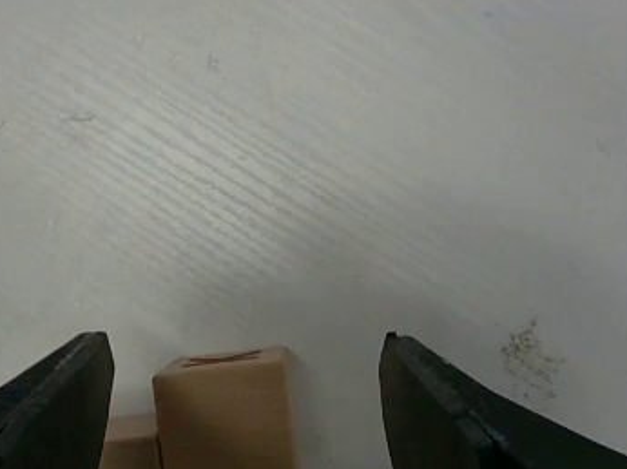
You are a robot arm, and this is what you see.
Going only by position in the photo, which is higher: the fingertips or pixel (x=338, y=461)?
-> the fingertips
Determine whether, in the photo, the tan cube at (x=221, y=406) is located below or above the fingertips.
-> below
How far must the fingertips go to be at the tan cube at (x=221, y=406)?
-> 1.6 centimeters
